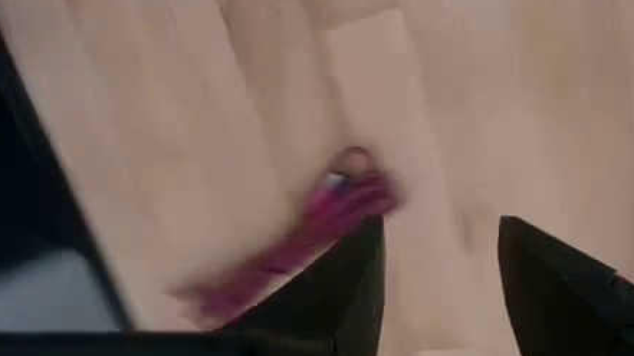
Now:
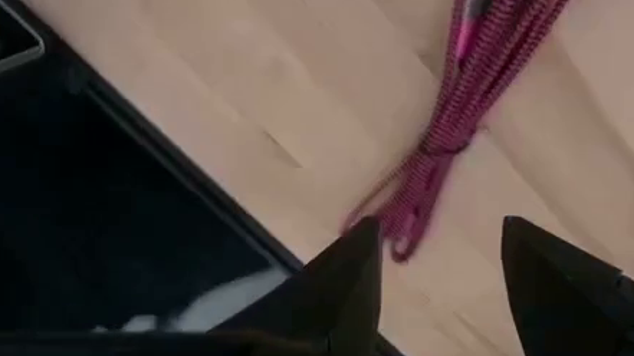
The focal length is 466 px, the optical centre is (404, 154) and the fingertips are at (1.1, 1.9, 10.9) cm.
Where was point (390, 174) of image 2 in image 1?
[228, 270]
